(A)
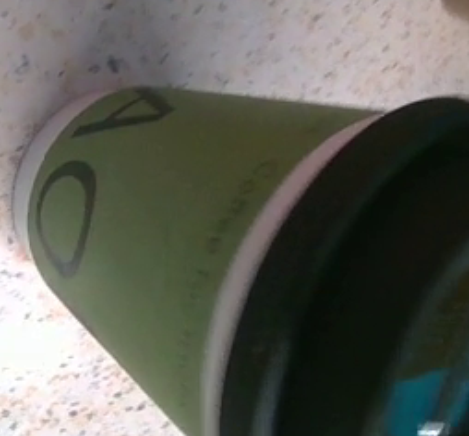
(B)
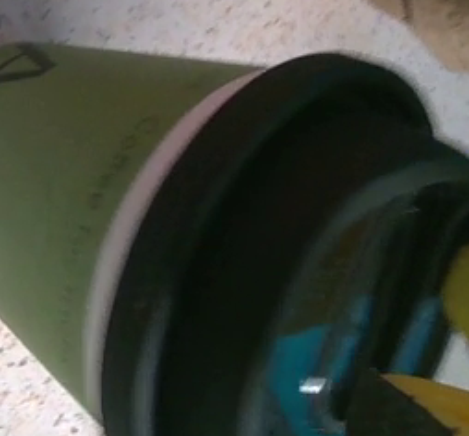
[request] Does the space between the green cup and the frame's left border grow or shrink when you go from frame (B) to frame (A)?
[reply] Grow.
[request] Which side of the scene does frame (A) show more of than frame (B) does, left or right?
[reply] Left.
